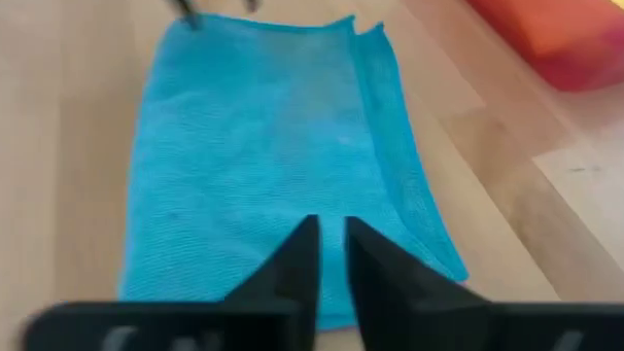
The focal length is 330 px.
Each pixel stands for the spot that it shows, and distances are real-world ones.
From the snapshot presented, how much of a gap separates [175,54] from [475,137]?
20.8 centimetres

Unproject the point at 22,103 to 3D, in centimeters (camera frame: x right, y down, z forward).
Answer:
(-18.2, -4.5, 20.5)

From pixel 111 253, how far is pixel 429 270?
0.154 meters

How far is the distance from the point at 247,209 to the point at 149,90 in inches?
3.97

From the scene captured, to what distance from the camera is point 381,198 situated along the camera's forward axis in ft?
0.607

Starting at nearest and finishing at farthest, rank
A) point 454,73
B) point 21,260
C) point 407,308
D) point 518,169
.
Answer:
point 407,308
point 21,260
point 518,169
point 454,73

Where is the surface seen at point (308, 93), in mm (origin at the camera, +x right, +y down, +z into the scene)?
(-2, -54, 217)

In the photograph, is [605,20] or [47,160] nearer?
[47,160]

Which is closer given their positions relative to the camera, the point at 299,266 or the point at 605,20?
the point at 299,266

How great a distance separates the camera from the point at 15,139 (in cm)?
19.0

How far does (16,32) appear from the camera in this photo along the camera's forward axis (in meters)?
0.238

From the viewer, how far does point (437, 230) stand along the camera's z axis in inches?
7.01

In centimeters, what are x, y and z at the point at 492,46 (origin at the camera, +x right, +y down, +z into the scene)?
(15.9, -11.3, 29.2)

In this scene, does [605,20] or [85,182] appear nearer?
[85,182]

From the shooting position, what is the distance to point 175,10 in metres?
0.269

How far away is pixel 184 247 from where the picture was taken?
0.532ft

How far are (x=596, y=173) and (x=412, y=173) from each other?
0.135 m

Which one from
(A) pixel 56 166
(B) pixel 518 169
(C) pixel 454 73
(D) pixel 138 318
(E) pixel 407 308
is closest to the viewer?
(D) pixel 138 318

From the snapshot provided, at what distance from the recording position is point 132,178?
17.6cm

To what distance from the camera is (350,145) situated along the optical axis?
7.88 inches

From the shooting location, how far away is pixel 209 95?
0.206 metres

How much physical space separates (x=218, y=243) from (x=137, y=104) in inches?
4.48

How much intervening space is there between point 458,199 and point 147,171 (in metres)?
0.179
